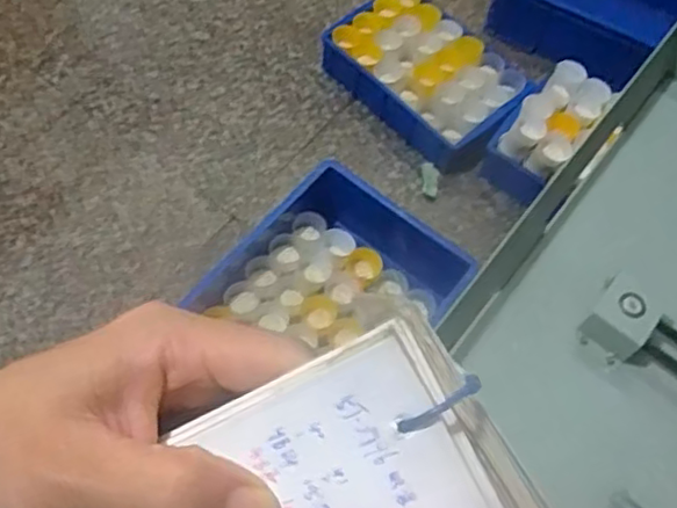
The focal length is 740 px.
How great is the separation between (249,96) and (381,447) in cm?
143.2

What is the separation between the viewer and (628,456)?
2.363 ft

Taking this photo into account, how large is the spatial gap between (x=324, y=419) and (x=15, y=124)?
1471 millimetres

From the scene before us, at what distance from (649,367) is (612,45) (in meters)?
1.046

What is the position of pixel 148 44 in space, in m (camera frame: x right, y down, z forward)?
(-0.411, -0.453, 1.617)

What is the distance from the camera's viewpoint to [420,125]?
1.496 metres

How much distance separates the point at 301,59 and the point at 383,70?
200 mm

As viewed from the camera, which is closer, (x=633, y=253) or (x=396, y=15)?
(x=633, y=253)

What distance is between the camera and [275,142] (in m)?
1.535

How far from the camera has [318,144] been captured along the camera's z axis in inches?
60.56

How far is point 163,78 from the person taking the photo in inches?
61.61

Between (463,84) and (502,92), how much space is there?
7.9 centimetres

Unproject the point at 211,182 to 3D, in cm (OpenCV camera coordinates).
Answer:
(-25.2, -14.2, 148.7)

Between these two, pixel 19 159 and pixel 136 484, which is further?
pixel 19 159

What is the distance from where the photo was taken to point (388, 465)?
0.201m

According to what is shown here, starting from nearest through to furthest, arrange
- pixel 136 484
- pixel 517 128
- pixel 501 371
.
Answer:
1. pixel 136 484
2. pixel 501 371
3. pixel 517 128

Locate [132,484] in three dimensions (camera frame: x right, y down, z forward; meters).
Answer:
(-0.052, 0.059, 0.191)

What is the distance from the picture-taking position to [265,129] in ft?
5.049

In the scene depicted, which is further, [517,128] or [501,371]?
[517,128]

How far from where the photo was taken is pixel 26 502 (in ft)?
0.643

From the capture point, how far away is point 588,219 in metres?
0.853

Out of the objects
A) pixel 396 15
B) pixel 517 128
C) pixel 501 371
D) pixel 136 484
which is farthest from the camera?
pixel 396 15

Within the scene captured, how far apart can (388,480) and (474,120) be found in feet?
4.394
